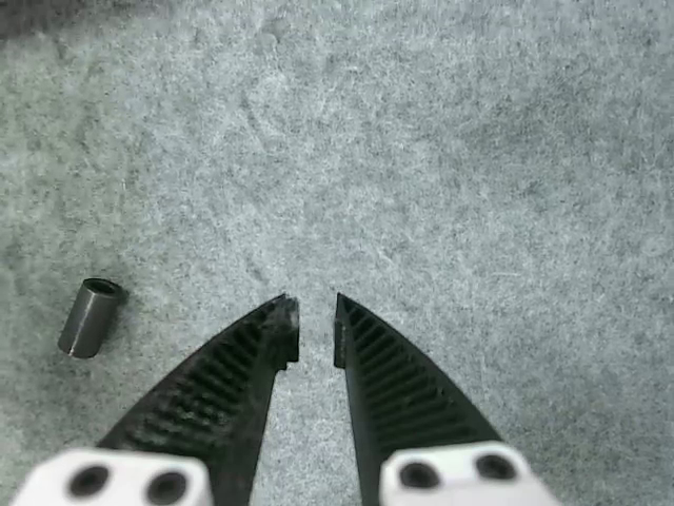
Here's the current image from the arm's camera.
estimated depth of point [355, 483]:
9 inches
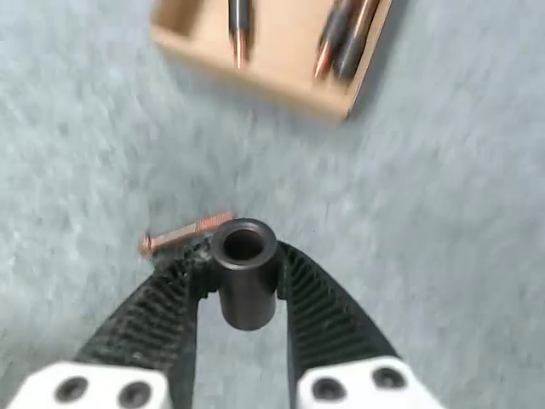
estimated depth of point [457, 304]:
12 inches
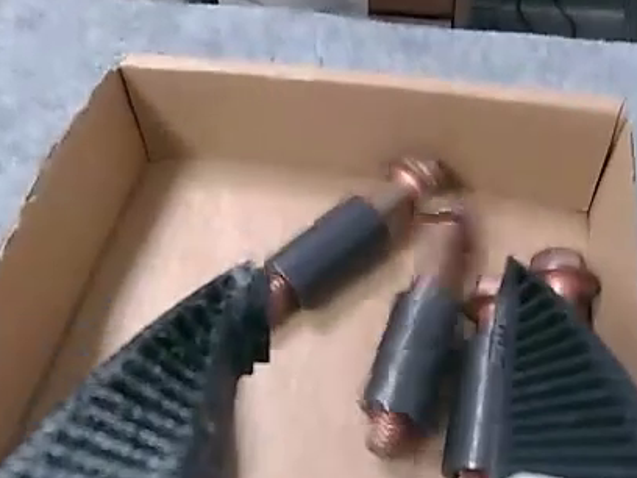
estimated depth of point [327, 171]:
9 inches
